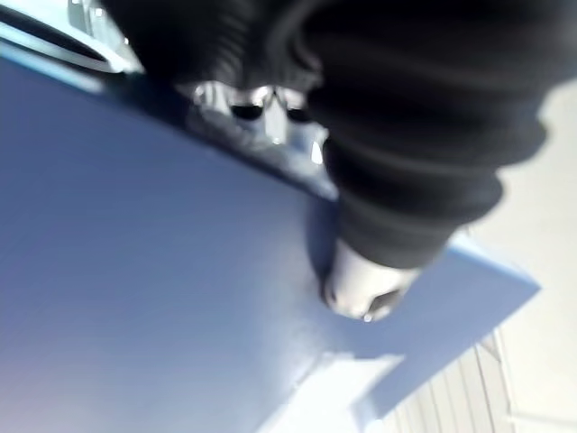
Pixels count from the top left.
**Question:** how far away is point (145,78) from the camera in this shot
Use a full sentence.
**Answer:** Relative to the camera, point (145,78) sits at a depth of 0.066 meters.

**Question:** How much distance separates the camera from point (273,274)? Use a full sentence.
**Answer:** Point (273,274) sits 0.101 meters from the camera.

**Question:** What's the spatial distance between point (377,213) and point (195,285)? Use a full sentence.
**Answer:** As the crow flies, point (377,213) to point (195,285) is 0.071 meters.

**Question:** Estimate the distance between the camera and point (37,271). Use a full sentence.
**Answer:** The image puts point (37,271) at a depth of 0.089 meters.

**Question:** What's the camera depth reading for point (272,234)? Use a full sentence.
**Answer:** The image puts point (272,234) at a depth of 0.092 meters.

